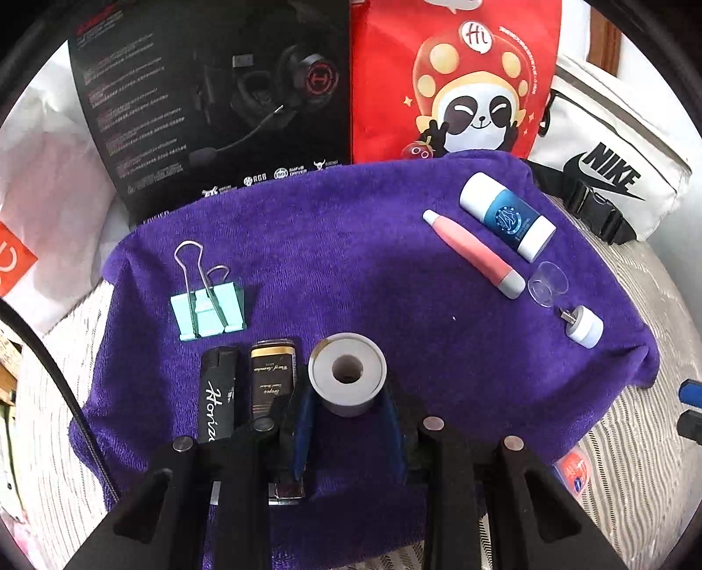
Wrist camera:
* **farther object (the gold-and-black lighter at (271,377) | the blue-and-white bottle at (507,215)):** the blue-and-white bottle
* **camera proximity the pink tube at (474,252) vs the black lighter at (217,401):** the black lighter
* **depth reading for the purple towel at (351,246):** 17.4 centimetres
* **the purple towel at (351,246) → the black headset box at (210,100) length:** 15.2 centimetres
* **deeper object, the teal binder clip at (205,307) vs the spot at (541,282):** the spot at (541,282)
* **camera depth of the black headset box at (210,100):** 13.1 centimetres
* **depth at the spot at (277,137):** 17.8 centimetres
